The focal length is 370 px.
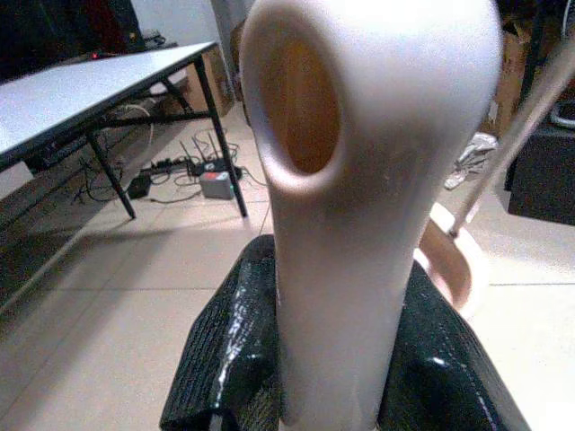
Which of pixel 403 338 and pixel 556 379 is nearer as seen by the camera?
pixel 403 338

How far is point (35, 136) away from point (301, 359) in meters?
0.695

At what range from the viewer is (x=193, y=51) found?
1036 mm

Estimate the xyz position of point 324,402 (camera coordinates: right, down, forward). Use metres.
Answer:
(0.006, 0.033, 0.064)

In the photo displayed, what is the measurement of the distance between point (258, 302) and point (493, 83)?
0.051 m

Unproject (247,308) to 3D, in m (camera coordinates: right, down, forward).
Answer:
(-0.007, 0.015, 0.061)

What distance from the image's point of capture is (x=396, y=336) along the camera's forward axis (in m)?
0.062

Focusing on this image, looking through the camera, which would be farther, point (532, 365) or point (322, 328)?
point (532, 365)

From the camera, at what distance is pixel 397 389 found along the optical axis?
0.202 ft

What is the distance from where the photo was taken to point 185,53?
1026mm

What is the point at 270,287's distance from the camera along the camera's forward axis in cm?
6.5

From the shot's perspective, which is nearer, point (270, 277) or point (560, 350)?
point (270, 277)

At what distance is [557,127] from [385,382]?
3.928ft

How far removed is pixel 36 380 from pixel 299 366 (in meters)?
1.167

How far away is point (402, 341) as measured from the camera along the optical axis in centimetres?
6.0

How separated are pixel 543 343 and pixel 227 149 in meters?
1.039

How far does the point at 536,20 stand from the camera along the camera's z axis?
0.996m

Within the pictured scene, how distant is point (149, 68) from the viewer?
91.4 cm

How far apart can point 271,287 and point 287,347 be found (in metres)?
0.011

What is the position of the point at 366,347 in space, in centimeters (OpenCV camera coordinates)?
(1.2, 2.1, 5.9)

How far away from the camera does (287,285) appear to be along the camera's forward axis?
0.193ft
